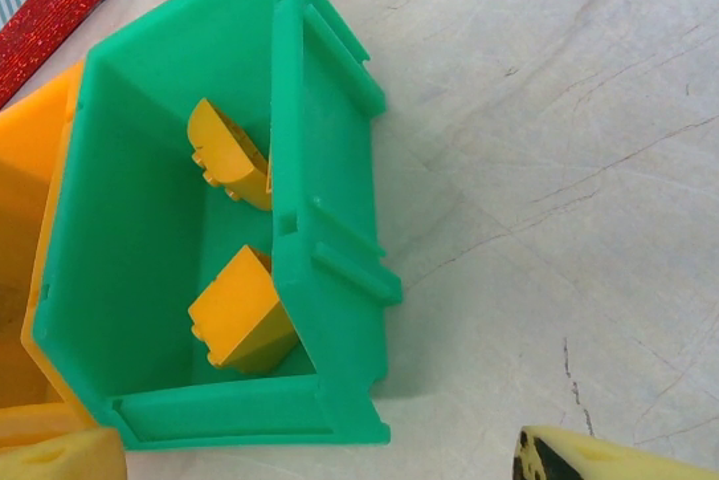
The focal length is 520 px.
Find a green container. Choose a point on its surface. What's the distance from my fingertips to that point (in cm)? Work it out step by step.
Where the fingertips would meet: at (318, 454), depth ≈ 9.3 cm
Green container: at (253, 40), depth ≈ 22.7 cm
Ahead = object depth - fingertip depth = 22.7 - 9.3 = 13.4 cm
Right of the fingertips ≈ -2.6 cm
Down from the fingertips ≈ -13.0 cm
Total distance = sqrt(ahead^2 + right^2 + down^2) = sqrt(13.4^2 + (-2.6)^2 + (-13.0)^2) = 18.8 cm
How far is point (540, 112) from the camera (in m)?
0.198
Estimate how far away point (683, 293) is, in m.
0.155
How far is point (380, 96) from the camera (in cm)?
23.4
